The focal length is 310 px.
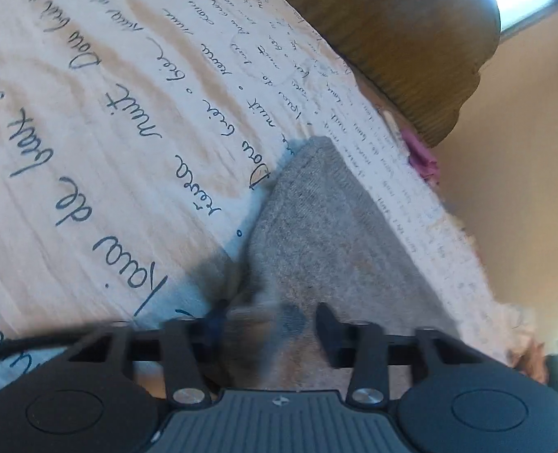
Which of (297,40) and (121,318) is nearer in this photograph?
(121,318)

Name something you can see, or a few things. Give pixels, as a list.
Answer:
- garment (324, 223)

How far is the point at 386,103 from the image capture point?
127.8 cm

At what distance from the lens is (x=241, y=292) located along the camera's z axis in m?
0.161

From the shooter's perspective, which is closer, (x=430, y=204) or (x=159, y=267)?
(x=159, y=267)

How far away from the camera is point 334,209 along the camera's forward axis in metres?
0.264

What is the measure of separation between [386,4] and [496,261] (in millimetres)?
1699

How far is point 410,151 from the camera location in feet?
3.220

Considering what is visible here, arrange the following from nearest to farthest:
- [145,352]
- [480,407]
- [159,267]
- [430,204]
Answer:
[480,407], [145,352], [159,267], [430,204]

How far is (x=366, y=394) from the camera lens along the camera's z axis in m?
0.061

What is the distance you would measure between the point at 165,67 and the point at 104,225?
14.9cm

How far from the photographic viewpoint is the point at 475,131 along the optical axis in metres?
1.839

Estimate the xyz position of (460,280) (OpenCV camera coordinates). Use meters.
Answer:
(0.445, 0.129, 0.643)

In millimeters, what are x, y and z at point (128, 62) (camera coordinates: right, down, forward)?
(-109, -120, 179)

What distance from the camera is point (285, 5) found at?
55.0 centimetres

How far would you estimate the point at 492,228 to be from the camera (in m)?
1.706

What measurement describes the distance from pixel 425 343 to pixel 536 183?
2256 mm

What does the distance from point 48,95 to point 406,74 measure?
1.464m
